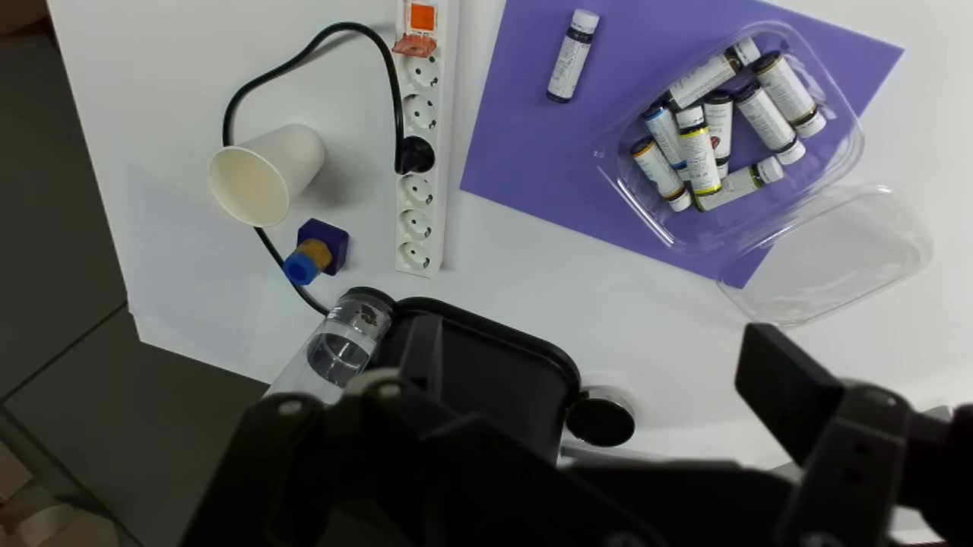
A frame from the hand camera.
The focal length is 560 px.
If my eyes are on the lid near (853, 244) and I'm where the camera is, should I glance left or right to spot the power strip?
left
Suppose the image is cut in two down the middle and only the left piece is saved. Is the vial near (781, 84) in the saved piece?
no
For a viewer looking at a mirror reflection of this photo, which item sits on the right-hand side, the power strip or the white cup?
the white cup
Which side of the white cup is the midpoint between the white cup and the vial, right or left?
right
